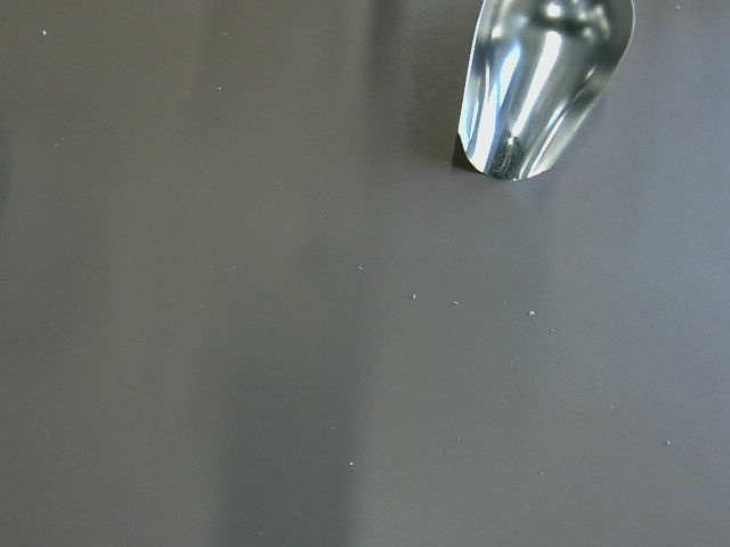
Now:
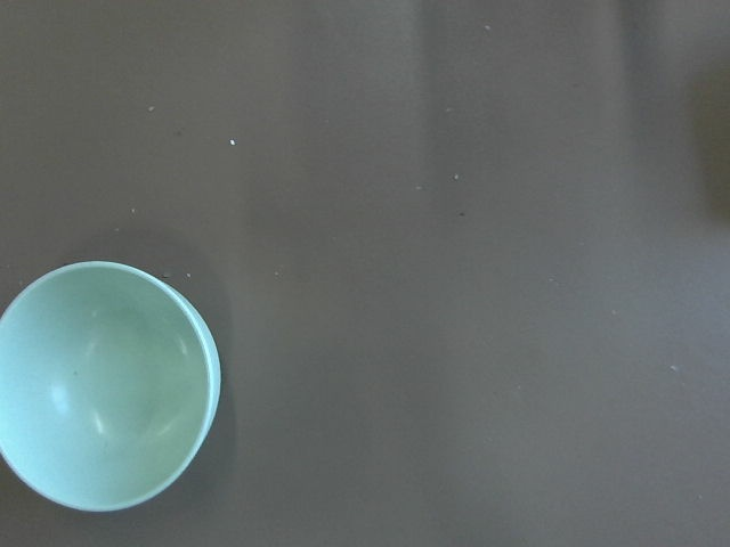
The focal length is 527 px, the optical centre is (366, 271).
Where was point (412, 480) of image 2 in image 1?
[132, 331]
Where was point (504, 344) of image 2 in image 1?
[230, 229]
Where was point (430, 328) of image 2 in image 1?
[172, 208]
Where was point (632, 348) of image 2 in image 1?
[330, 246]
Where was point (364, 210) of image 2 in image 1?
[138, 103]
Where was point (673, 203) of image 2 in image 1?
[384, 135]
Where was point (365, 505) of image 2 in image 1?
[89, 347]
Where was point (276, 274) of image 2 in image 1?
[56, 145]
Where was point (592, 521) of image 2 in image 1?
[272, 384]
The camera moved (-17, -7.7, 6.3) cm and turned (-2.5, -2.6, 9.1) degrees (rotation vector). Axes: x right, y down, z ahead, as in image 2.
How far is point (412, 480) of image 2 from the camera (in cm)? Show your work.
Same point in image 1: (132, 331)
Lens distortion: small
With the camera's turn undone = (132, 331) rotated by (2.5, 2.6, -9.1) degrees = (171, 340)
Disparity in x = 171 - 412 = -241 px
Pixels from centre = 171 - 366 = -195 px
Depth = (focal length * move right - pixels from centre * move ahead) / disparity = (527 * (-17) - (-195) * 6.3) / (-241) = (-8959 - (-1228.5)) / (-241) = -7730.5 / (-241) = 32.1 cm
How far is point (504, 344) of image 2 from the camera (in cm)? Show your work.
Same point in image 1: (230, 229)
Lens distortion: small
With the camera's turn undone = (230, 229) rotated by (2.5, 2.6, -9.1) degrees = (248, 226)
Disparity in x = 248 - 504 = -256 px
Pixels from centre = 248 - 366 = -118 px
Depth = (focal length * move right - pixels from centre * move ahead) / disparity = (527 * (-17) - (-118) * 6.3) / (-256) = (-8959 - (-743.4)) / (-256) = -8215.6 / (-256) = 32.1 cm
